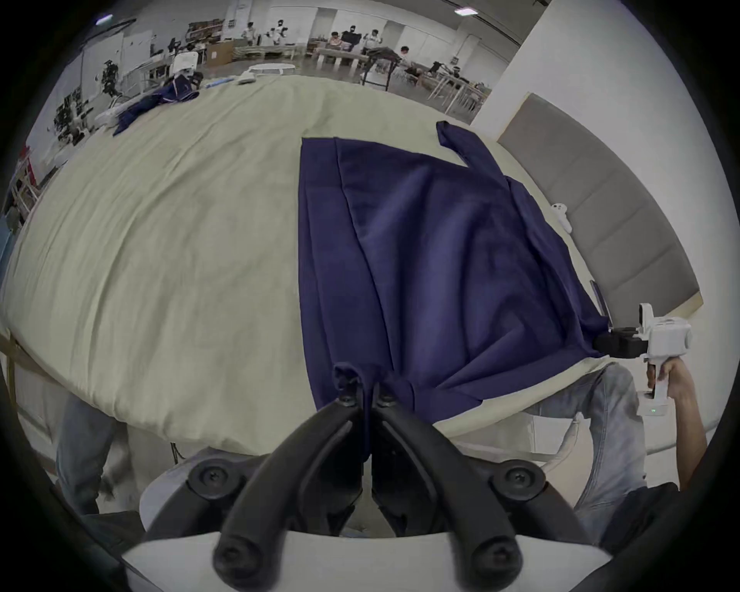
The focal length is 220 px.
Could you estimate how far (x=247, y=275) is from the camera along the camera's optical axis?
0.18m

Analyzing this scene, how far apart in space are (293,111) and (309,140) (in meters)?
0.19

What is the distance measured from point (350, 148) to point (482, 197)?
0.768 ft

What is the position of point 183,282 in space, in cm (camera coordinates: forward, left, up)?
(15.4, 17.2, 1.3)

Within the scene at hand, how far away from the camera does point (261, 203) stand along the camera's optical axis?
0.21 meters

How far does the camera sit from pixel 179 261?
0.16 metres

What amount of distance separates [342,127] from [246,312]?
0.39 meters

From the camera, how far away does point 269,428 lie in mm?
136

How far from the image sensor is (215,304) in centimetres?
16.0

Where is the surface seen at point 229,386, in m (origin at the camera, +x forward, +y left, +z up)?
(0.139, 0.110, -0.070)

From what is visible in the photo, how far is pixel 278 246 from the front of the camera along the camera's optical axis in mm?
199

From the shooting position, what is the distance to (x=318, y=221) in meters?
0.21

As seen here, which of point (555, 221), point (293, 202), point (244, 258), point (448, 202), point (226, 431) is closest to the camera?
point (226, 431)

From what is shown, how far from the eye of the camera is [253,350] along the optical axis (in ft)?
0.51

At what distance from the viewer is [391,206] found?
22.9 centimetres

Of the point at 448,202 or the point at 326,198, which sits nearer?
the point at 326,198

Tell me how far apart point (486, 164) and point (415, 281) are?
432 mm

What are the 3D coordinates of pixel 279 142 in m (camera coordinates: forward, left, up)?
(0.268, 0.142, 0.240)

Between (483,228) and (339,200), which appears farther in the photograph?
(483,228)

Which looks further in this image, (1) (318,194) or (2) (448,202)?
(2) (448,202)

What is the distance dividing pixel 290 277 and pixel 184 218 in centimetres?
15.2

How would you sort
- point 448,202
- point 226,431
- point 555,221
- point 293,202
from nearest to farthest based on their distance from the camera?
point 226,431 → point 293,202 → point 448,202 → point 555,221

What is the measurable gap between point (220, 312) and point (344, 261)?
12.1cm
